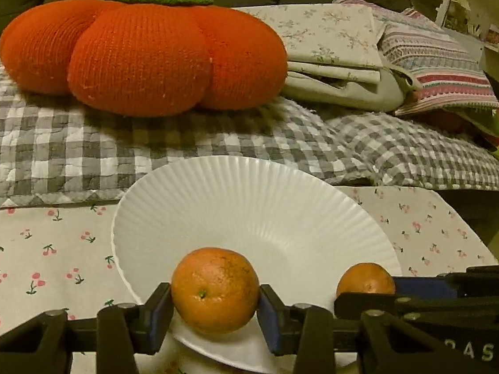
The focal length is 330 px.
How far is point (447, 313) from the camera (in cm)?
10.2
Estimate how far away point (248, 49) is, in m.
0.294
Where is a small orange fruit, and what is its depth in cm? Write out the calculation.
Position in the image: (214, 282)
Opposite edges: (171, 290), (258, 290)
Span in pixels = 258 - 171 = 87 px
True span ≈ 3.8 cm
Depth = focal length × true span / span in pixels = 330 × 3.8 / 87 = 14.4 cm
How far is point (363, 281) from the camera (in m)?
0.175
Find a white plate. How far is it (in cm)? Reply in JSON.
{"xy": [299, 230], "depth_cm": 28.0}
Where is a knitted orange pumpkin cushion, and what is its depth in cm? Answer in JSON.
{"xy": [140, 57], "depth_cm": 24.5}
